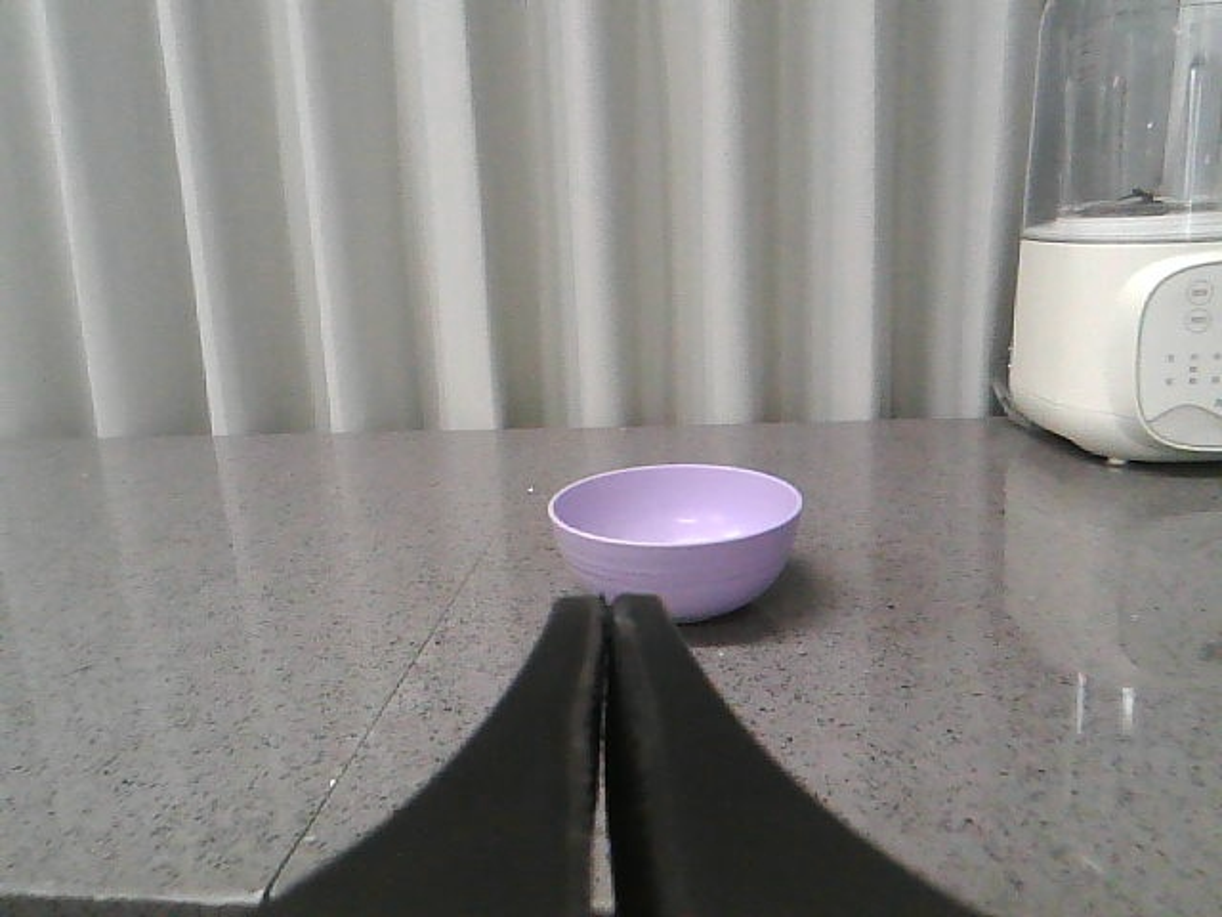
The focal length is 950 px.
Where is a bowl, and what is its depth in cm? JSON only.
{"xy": [694, 554], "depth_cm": 43.6}
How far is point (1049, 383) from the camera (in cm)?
74.2
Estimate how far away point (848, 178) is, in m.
0.856
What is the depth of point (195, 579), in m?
0.583
